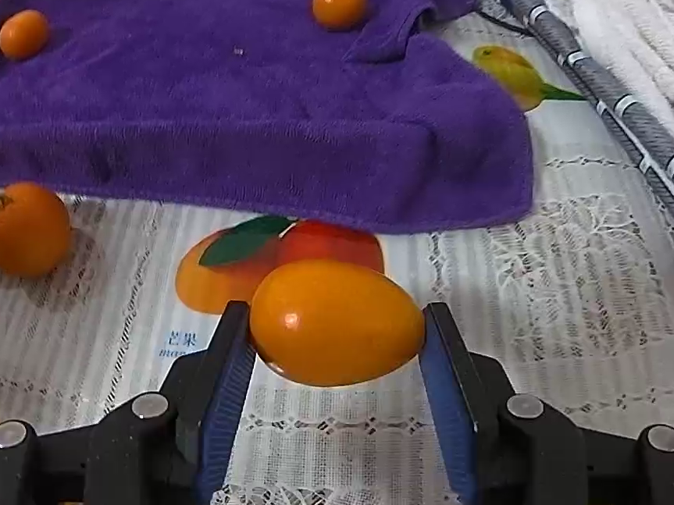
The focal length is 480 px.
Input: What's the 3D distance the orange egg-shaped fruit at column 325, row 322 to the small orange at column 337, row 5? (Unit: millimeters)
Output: Looks like 221mm.
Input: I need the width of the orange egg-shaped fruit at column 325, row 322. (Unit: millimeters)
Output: I'd put it at 39mm.
